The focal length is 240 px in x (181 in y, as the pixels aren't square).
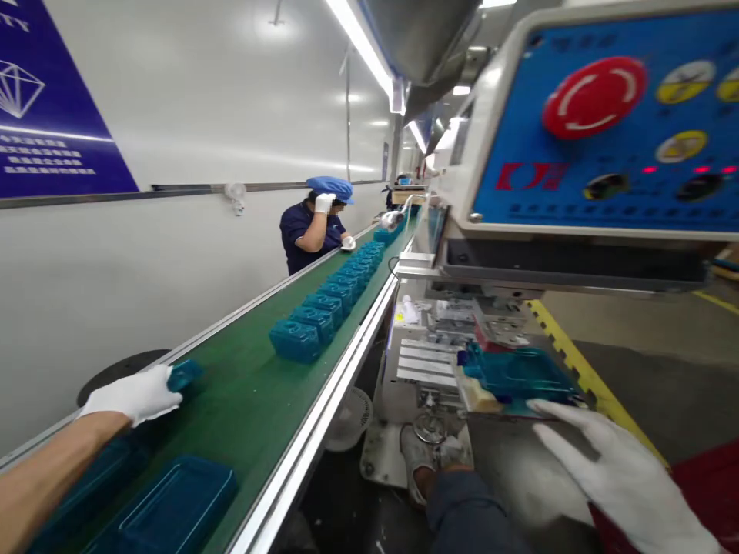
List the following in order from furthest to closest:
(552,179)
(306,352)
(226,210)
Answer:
(226,210), (306,352), (552,179)

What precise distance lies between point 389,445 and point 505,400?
876mm

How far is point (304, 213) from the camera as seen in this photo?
125.1 centimetres

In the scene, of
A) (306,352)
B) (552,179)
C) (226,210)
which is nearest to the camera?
(552,179)

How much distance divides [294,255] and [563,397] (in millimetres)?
1322

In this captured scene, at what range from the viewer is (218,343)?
0.61 m

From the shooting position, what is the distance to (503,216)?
18.2cm

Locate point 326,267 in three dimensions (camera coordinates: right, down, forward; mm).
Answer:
(-216, -60, 1177)

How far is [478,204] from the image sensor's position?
18.1cm

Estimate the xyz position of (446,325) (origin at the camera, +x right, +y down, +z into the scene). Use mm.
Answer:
(187, 156, 589)

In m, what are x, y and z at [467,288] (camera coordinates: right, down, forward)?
(0.175, 0.027, 0.438)

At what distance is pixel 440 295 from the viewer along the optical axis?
20.18 inches

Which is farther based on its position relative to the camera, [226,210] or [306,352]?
[226,210]

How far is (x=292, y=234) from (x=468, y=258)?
1.10 m

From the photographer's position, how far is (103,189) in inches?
41.39

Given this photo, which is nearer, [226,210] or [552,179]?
[552,179]

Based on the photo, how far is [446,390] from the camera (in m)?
0.46

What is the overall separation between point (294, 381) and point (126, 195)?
1456 mm

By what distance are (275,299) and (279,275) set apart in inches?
55.35

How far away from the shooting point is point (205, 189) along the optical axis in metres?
1.50

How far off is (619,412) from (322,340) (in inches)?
70.63

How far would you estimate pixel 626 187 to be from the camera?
0.16 metres
